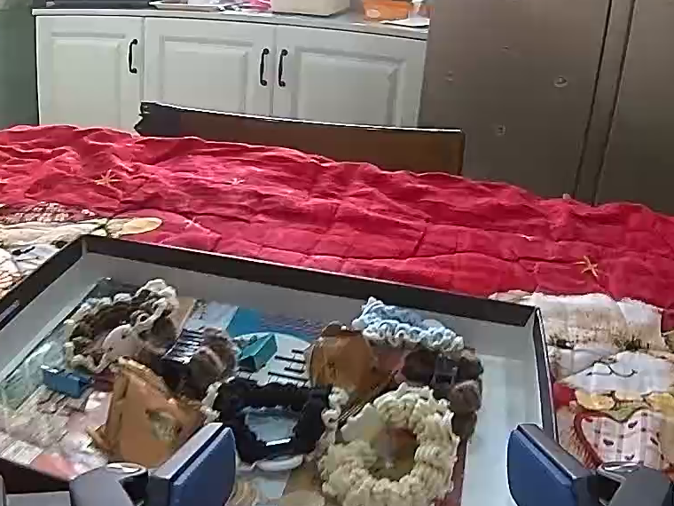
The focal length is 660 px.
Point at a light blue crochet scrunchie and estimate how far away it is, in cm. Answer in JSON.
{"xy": [395, 327], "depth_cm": 36.8}
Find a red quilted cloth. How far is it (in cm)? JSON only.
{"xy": [626, 258], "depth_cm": 57.9}
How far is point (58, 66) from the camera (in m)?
2.021
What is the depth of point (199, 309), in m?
0.432
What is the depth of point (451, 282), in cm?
51.0
